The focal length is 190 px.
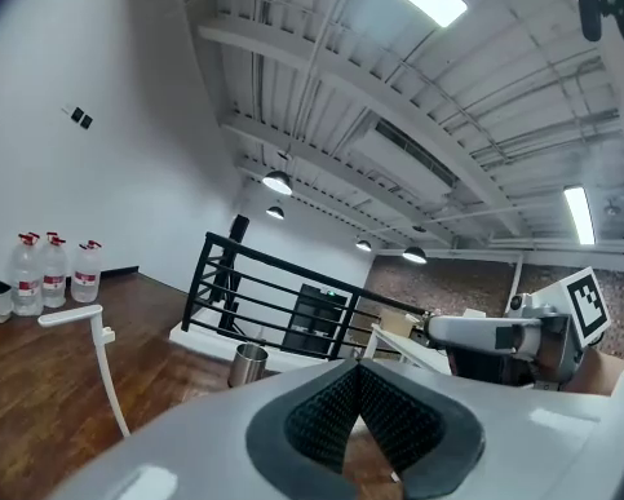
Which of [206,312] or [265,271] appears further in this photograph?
[265,271]

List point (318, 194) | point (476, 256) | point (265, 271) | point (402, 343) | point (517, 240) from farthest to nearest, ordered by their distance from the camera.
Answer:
1. point (265, 271)
2. point (318, 194)
3. point (476, 256)
4. point (517, 240)
5. point (402, 343)

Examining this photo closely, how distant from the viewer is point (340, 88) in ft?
5.313

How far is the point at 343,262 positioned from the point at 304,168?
399.5cm

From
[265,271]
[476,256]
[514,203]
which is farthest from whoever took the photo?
[265,271]

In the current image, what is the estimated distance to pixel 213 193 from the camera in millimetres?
4420

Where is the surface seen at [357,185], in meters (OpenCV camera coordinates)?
(0.825, -1.242, 3.572)

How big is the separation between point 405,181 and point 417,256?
165.2cm

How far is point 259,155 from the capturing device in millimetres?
4698

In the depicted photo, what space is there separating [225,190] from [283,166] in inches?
65.13

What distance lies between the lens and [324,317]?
753.3 cm

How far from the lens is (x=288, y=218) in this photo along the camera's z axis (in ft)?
22.865

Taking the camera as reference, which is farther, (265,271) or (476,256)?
(265,271)

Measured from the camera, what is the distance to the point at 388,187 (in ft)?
11.933

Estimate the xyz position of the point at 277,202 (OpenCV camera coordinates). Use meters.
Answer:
(-1.232, -1.665, 6.881)

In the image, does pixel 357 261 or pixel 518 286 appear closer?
pixel 518 286

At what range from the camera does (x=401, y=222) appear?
512.9 centimetres

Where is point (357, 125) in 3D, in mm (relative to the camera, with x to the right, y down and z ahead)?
(562, -1741, 2453)

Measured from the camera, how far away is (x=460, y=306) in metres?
3.367

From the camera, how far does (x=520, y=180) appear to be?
5.335 ft

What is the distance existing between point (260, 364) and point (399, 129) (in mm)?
2808

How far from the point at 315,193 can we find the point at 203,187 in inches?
111.15

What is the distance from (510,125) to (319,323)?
25.586ft
